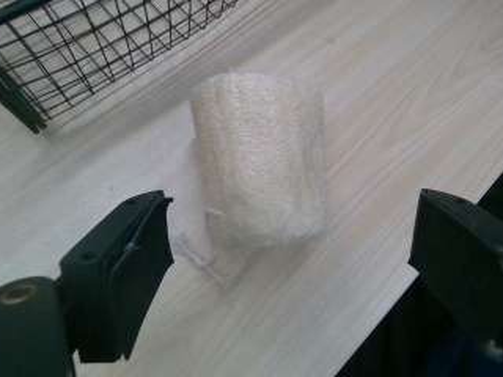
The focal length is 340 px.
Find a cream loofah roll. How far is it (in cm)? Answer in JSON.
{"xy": [257, 110], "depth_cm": 14.3}
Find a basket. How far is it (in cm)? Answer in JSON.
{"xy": [43, 51], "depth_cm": 18.8}
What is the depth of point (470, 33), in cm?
26.2
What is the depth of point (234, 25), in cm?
22.1
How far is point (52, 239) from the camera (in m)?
0.17
